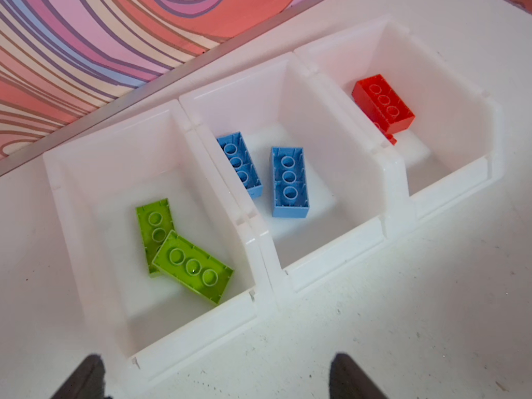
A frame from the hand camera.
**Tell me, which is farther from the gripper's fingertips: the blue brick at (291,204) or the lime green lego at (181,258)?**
The blue brick.

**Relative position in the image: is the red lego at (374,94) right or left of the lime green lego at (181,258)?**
Right.

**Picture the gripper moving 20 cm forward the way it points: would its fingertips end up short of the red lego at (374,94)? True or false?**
True.

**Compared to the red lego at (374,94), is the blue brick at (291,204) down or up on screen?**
Down.

